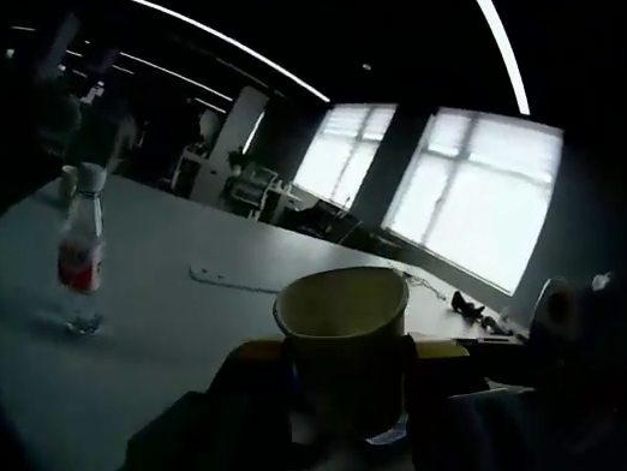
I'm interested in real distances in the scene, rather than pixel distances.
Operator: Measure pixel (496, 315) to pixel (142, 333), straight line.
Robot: Estimated: 6 ft.
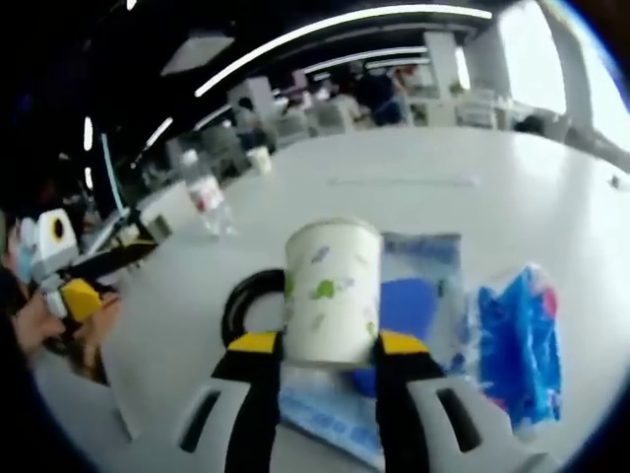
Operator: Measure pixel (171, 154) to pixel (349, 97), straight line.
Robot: Estimated: 16 ft.
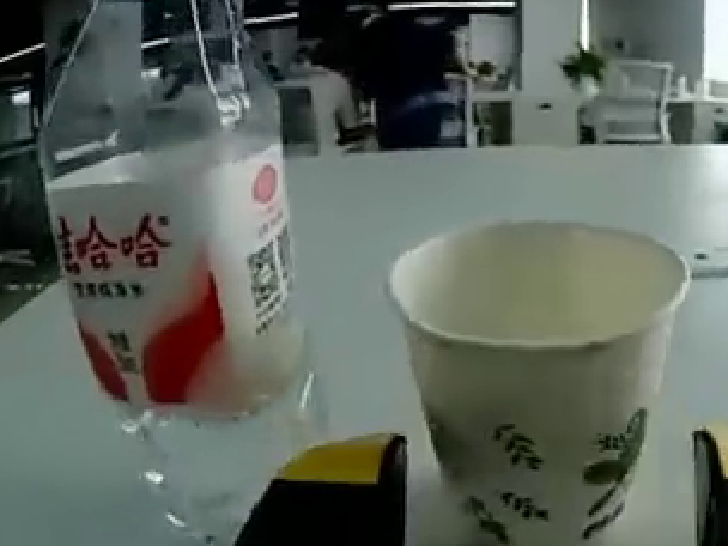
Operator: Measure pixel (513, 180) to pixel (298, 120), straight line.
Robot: Estimated: 6 ft.
